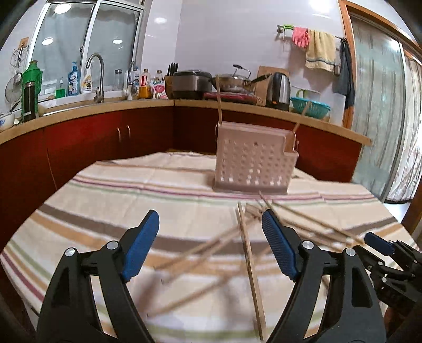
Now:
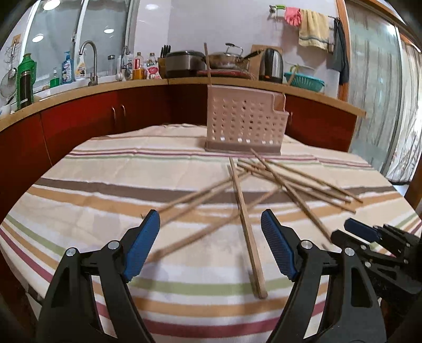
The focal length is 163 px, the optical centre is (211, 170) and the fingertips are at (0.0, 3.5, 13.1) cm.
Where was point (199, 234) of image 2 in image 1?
[210, 288]
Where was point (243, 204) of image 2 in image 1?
[250, 254]
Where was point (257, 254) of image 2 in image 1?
[261, 304]
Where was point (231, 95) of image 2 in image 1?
[242, 137]
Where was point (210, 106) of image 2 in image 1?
[220, 147]
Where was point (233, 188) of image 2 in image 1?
[241, 238]
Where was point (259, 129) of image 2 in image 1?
[268, 171]
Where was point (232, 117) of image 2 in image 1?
[242, 159]
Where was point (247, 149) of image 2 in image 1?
[254, 190]
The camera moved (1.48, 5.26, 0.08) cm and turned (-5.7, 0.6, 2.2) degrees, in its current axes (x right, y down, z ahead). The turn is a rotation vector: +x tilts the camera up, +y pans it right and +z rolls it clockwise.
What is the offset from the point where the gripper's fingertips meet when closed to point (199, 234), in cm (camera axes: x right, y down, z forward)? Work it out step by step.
Same point in image 1: (210, 288)
Lens distortion: too large to triangulate
Depth by eye ≈ 17.1 cm
Right of the camera ≈ -1.3 cm
Down from the camera ≈ 7.1 cm
From the fingertips = (right, down, depth) - fingertips = (-1.3, 7.1, 17.1) - (0.0, 3.5, 13.1) = (-1.3, 3.6, 4.0) cm
Between the fingers? no
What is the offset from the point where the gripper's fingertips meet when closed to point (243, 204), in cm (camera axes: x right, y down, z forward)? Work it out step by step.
Same point in image 1: (250, 254)
Lens distortion: too large to triangulate
Depth by eye ≈ 20.8 cm
Right of the camera = (x - centre x) * depth / focal length = (243 - 211) * 20.8 / 163 = 4.1 cm
Down from the camera = (y - centre y) * depth / focal length = (204 - 170) * 20.8 / 163 = 4.3 cm
From the fingertips = (right, down, depth) - fingertips = (4.1, 4.3, 20.8) - (0.0, 3.5, 13.1) = (4.1, 0.8, 7.7) cm
Between the fingers? no
